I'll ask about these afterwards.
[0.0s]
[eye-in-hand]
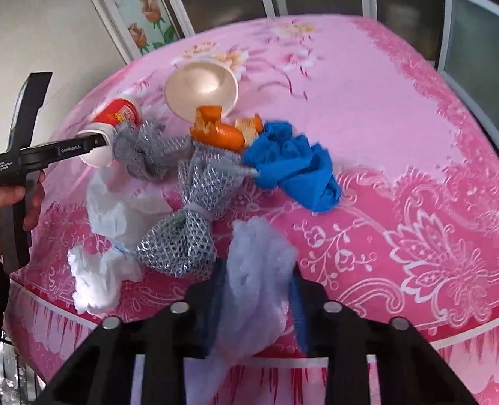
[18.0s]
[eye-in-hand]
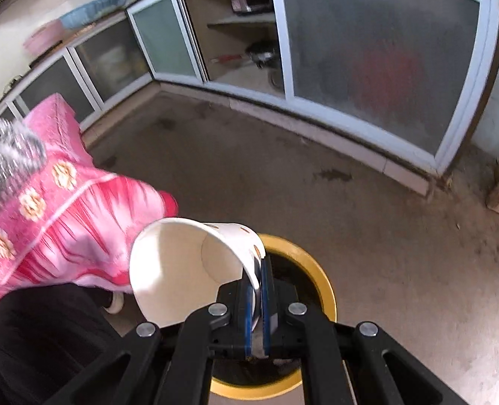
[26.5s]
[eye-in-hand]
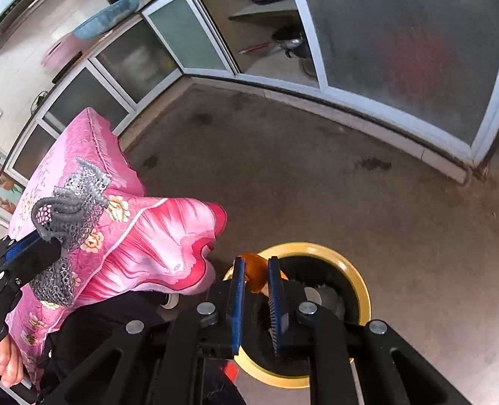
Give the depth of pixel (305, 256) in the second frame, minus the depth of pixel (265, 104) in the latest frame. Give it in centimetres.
-73.9
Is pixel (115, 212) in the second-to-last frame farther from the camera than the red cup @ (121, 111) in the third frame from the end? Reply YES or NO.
YES.
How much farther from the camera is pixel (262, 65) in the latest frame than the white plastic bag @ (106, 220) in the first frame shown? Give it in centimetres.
92.2
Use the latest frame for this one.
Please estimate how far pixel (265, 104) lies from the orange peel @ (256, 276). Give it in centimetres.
111.0
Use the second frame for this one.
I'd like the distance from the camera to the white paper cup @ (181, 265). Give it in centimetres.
13.5
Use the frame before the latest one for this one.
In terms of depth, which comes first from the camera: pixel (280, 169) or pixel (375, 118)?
pixel (375, 118)
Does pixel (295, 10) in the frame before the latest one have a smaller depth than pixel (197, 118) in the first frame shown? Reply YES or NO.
NO.
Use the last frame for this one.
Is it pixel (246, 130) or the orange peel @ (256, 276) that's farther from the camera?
pixel (246, 130)
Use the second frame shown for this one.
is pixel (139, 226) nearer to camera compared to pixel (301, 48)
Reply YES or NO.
YES.
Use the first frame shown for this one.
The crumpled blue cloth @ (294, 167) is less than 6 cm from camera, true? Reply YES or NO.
NO.
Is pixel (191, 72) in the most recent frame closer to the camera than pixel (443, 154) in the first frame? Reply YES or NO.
NO.
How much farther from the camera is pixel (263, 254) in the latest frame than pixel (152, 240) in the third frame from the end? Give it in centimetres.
30.5
